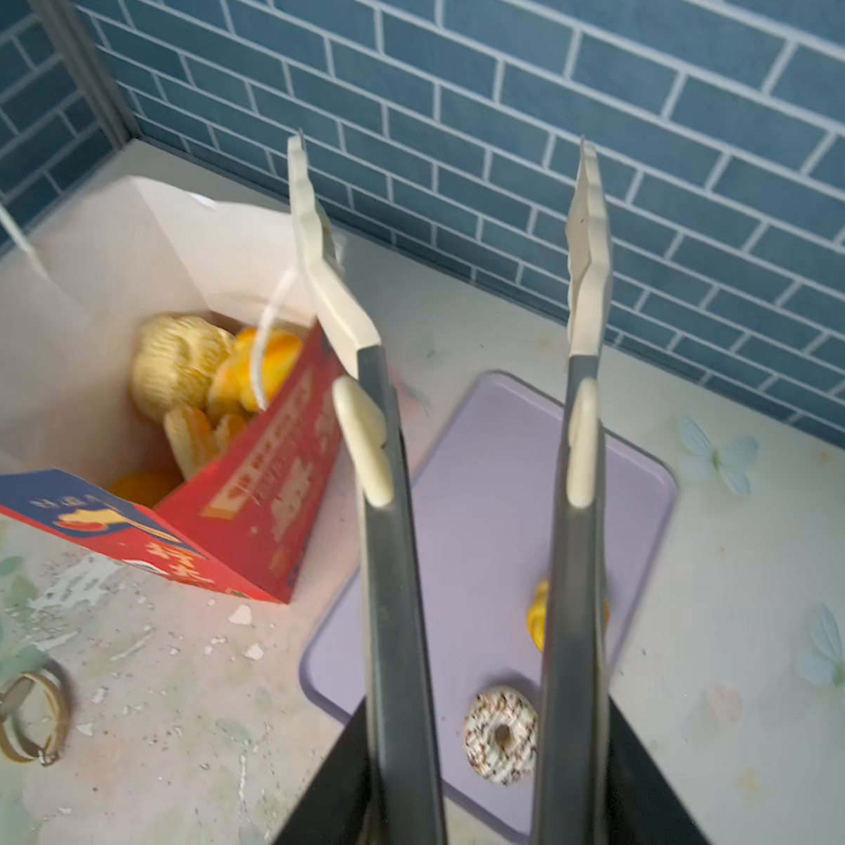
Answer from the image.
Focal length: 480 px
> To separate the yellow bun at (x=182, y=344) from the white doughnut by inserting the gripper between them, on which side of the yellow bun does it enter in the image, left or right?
right
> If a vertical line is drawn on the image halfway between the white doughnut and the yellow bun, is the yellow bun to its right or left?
left
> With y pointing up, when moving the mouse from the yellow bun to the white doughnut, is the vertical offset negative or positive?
negative
